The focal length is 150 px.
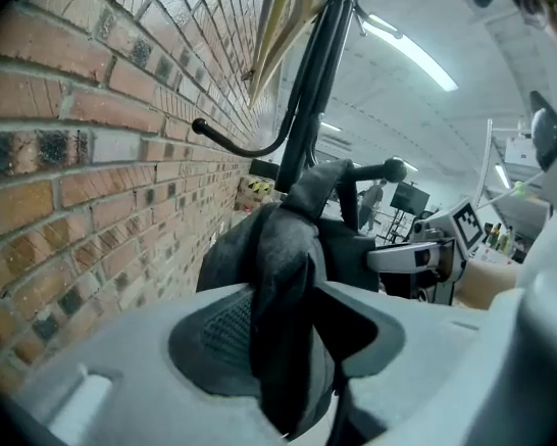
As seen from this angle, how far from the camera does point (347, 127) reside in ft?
11.214

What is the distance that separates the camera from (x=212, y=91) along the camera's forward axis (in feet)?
1.416

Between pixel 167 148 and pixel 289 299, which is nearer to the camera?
pixel 289 299

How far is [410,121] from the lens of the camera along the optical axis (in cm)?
221.9

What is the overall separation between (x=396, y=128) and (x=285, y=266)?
455.8 centimetres

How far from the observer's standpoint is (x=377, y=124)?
2971mm

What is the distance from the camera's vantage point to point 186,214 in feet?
1.959

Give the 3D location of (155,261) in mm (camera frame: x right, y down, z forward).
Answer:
(-404, 132, 432)

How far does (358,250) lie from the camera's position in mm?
126

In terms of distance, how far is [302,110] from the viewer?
168 mm

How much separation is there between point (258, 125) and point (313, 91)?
178.9 centimetres

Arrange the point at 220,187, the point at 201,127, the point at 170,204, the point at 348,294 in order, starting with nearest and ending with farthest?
the point at 348,294, the point at 201,127, the point at 170,204, the point at 220,187

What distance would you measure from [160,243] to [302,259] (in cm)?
53.6

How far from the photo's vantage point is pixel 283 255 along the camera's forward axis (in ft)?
0.316

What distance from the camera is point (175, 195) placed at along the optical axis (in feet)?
1.557

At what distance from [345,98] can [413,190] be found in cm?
277.6

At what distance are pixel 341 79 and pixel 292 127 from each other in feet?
10.481

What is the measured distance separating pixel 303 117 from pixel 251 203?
160.6 centimetres

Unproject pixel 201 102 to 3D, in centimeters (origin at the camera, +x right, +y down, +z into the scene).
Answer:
(-26.5, -39.8, 40.3)

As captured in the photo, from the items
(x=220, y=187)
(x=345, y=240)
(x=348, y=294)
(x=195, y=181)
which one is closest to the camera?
(x=348, y=294)

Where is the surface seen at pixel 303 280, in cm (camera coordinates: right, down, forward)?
(1.5, 3.6, 9.3)

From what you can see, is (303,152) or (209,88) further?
(209,88)
